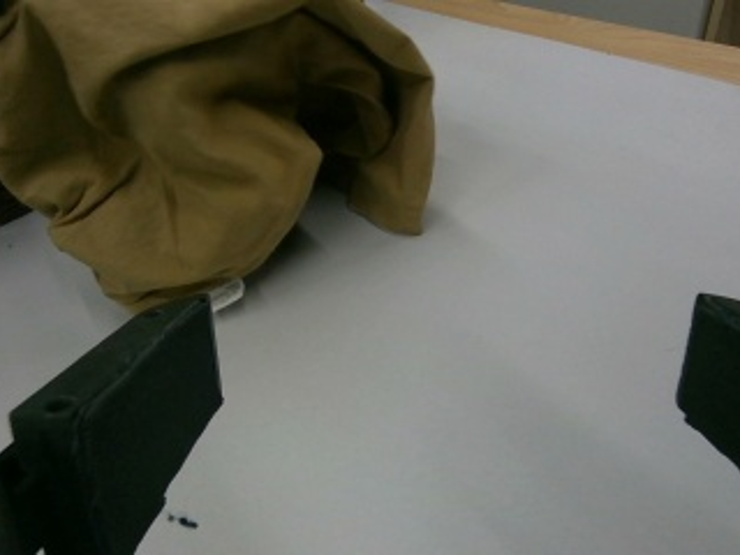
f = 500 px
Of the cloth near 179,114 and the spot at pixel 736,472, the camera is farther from the cloth near 179,114.
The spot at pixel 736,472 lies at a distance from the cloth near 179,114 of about 26.3 centimetres.
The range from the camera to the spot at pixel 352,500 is 19.6 centimetres.
